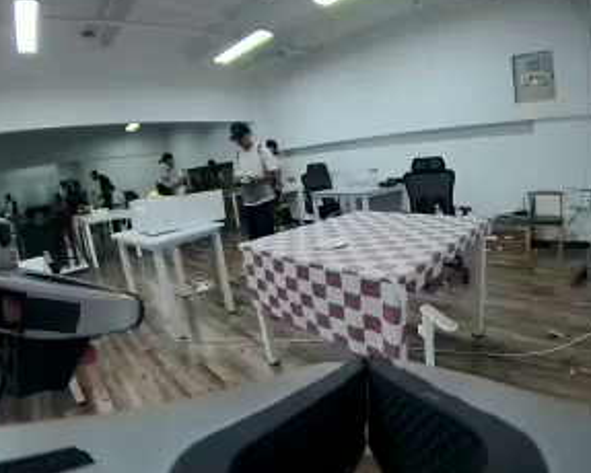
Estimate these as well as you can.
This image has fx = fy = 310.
Prompt: How distant is the surface at (456, 204) from the surface at (153, 48)?
Response: Roughly 16.8 ft.

Prompt: What distance separates the surface at (153, 48) from the camera?
Response: Roughly 14.5 ft.

Prompt: How far into the scene is the surface at (542, 40), counting from the camera?
Response: Roughly 7.3 ft.

Prompt: Estimate the camera's range to the surface at (429, 249).
Response: Roughly 3.8 ft.

